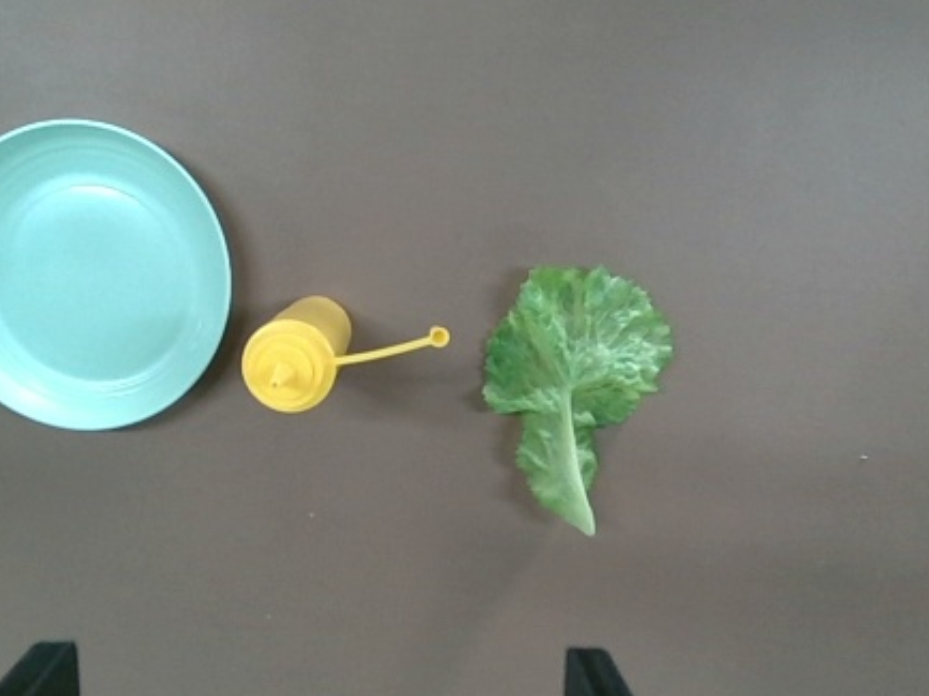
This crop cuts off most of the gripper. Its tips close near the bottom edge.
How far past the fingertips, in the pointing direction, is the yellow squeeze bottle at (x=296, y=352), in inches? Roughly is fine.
Roughly 10 inches.
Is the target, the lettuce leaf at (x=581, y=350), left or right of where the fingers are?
Right.
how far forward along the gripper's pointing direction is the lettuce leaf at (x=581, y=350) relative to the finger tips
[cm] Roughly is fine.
Roughly 38 centimetres.
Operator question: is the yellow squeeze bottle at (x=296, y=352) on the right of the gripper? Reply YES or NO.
NO.
